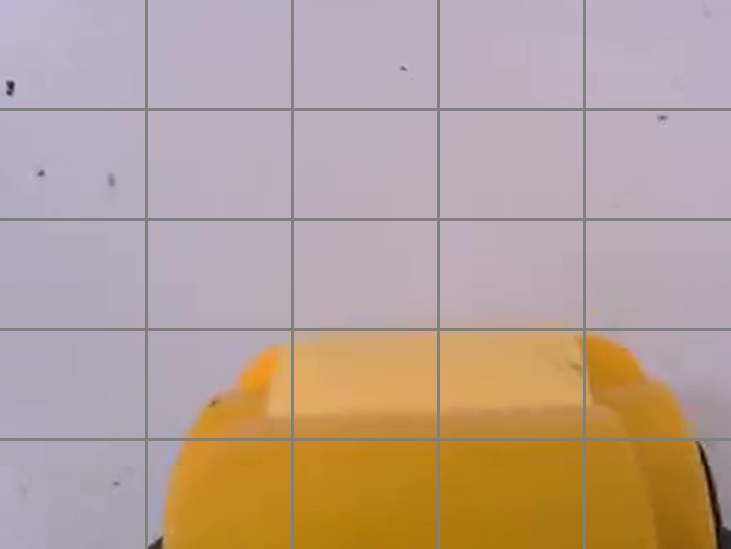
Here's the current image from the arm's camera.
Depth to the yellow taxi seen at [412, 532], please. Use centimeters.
6.4
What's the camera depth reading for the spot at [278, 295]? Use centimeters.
12.4
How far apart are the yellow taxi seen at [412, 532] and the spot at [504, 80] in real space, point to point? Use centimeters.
9.6
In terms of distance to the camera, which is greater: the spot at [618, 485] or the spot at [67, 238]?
spot at [67, 238]
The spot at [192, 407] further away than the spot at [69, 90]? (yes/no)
No
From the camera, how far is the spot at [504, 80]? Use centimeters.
13.7
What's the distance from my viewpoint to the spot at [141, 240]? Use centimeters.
13.3
